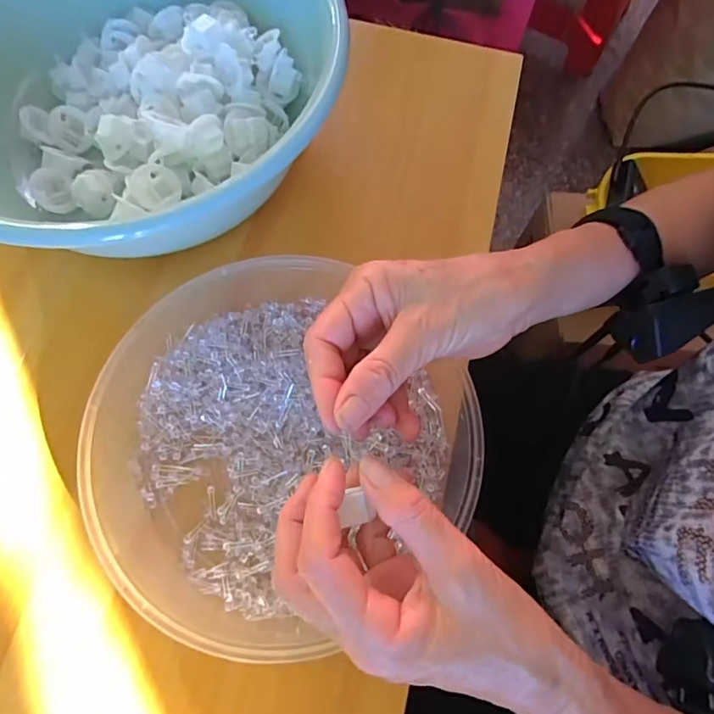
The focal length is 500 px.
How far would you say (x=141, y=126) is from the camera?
0.358 meters

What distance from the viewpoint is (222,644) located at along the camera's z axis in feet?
0.853

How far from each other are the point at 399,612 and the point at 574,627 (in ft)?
0.693

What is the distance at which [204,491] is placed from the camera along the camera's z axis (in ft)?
1.028

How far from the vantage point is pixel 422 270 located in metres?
0.245

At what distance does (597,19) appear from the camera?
1087 mm

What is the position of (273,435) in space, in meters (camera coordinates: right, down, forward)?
(-0.054, 0.051, 0.322)

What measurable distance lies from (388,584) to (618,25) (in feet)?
4.517

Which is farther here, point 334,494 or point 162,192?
point 162,192

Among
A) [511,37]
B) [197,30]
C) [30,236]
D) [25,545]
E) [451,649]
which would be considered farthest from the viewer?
[511,37]

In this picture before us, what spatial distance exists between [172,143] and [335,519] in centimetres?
28.0

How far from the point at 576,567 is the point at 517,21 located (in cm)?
82.1

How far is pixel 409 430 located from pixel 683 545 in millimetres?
148

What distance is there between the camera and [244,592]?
11.54 inches

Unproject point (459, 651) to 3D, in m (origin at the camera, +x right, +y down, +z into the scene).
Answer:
(0.040, 0.116, 0.196)

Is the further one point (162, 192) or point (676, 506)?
point (162, 192)

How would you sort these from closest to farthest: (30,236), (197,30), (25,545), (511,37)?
(30,236) → (25,545) → (197,30) → (511,37)

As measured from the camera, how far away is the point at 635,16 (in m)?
1.164

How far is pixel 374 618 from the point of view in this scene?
20.0 cm

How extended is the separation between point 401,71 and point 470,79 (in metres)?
0.060

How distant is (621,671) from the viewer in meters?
0.328

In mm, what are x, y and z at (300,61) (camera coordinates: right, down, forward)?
(-48, -253, 429)

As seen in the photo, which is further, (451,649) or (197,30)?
(197,30)
